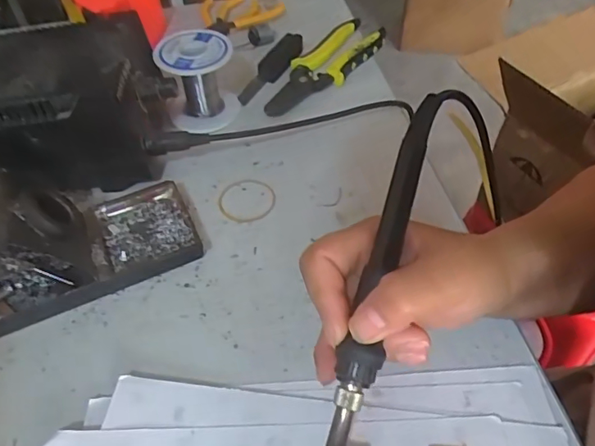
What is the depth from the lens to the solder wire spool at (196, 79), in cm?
44.2
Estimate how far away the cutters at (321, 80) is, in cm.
48.7
